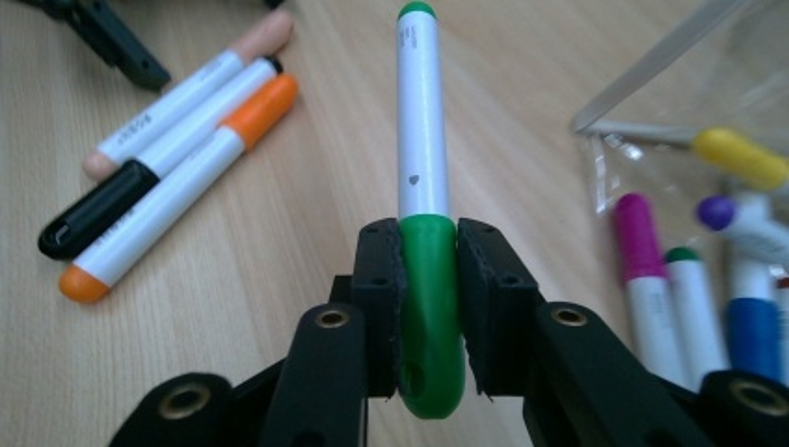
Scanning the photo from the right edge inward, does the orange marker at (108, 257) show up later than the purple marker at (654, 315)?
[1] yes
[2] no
1
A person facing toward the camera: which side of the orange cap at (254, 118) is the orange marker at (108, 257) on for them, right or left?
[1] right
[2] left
1
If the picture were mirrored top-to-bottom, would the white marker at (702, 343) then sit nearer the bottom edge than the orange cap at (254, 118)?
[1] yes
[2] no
2
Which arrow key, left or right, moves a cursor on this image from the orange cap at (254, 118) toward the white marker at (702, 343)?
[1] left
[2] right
2
